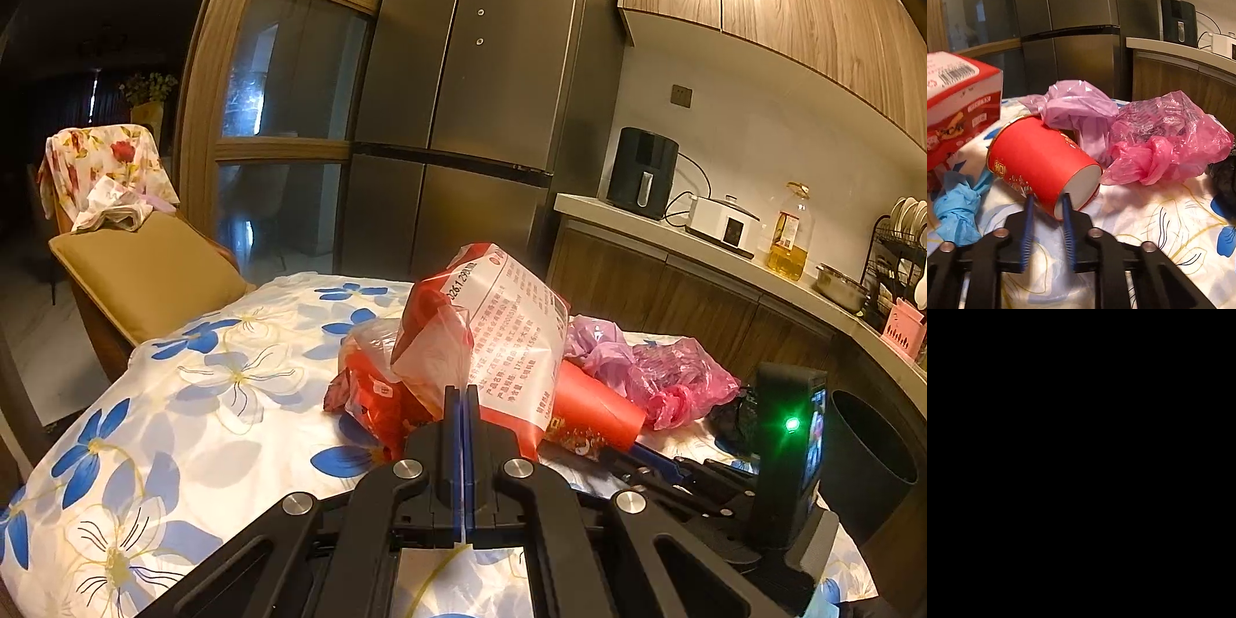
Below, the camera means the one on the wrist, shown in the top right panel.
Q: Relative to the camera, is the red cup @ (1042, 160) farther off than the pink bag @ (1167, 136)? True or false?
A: False.
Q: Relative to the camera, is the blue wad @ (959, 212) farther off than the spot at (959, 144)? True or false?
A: False.
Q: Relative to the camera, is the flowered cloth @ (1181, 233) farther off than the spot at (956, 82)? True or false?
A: True.
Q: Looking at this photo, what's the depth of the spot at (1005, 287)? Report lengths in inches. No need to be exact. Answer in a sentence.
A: The spot at (1005, 287) appears at a camera distance of 3 in.
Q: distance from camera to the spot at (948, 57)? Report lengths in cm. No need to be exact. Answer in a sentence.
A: The spot at (948, 57) is at a depth of 11 cm.
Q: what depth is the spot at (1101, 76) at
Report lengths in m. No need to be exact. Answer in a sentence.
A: Along the camera's viewing axis, the spot at (1101, 76) is 0.75 m out.
